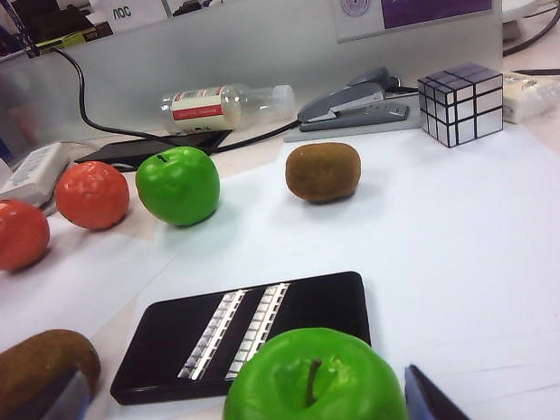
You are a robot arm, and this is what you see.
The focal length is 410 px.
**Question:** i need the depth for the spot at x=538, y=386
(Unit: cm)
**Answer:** 20.1 cm

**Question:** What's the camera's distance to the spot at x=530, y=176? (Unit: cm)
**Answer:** 33.5 cm

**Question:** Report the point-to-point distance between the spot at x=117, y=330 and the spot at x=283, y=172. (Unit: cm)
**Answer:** 23.7 cm

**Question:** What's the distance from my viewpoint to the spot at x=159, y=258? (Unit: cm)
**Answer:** 39.3 cm

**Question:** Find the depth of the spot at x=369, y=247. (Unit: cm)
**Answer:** 31.9 cm

